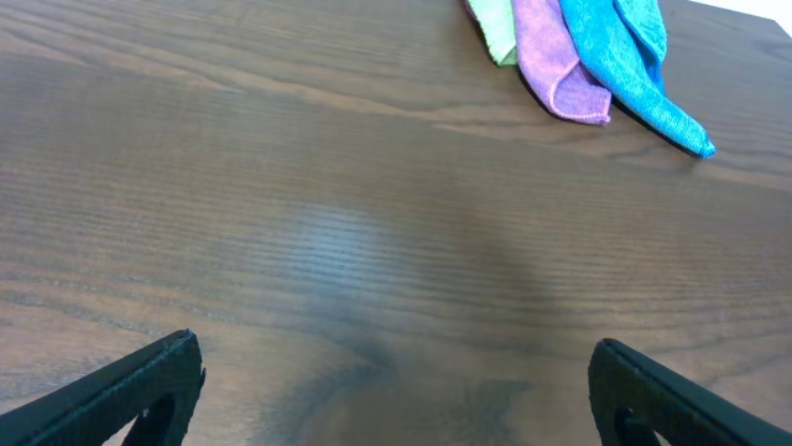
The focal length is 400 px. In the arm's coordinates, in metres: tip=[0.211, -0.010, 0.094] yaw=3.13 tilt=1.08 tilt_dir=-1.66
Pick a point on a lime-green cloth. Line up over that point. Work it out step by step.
Lime-green cloth: pixel (504, 39)
Going straight down, the gripper lands at: (357, 438)
Offset right in the image ~ 0.106 m
Offset up in the image ~ 0.307 m
Image right, in the arm's axes = (cos(yaw), sin(yaw)) = (cos(3.13), sin(3.13)) = (-1.000, 0.012)
Image up, in the arm's axes = (-sin(yaw), cos(yaw)) = (-0.012, -1.000)
Move = offset right * image right + offset up * image up = 0.106 * (-1.000, 0.012) + 0.307 * (-0.012, -1.000) = (-0.110, -0.306) m
Goal = tip + move = (0.211, -0.010) + (-0.110, -0.306) = (0.101, -0.316) m
Distance to move = sqrt((-0.110)**2 + (-0.306)**2) = 0.325 m
Lined up already (within 0.02 m)? 0.325 >= 0.02, so no
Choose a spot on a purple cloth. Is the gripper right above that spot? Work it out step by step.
Purple cloth: pixel (576, 98)
Going straight down, the gripper lands at: (357, 438)
Offset right in the image ~ 0.165 m
Offset up in the image ~ 0.255 m
Image right, in the arm's axes = (cos(yaw), sin(yaw)) = (cos(3.13), sin(3.13)) = (-1.000, 0.012)
Image up, in the arm's axes = (-sin(yaw), cos(yaw)) = (-0.012, -1.000)
Move = offset right * image right + offset up * image up = 0.165 * (-1.000, 0.012) + 0.255 * (-0.012, -1.000) = (-0.168, -0.253) m
Goal = tip + move = (0.211, -0.010) + (-0.168, -0.253) = (0.043, -0.263) m
Distance to move = sqrt((-0.168)**2 + (-0.253)**2) = 0.304 m
Lined up (within 0.02 m)? 0.304 >= 0.02, so no
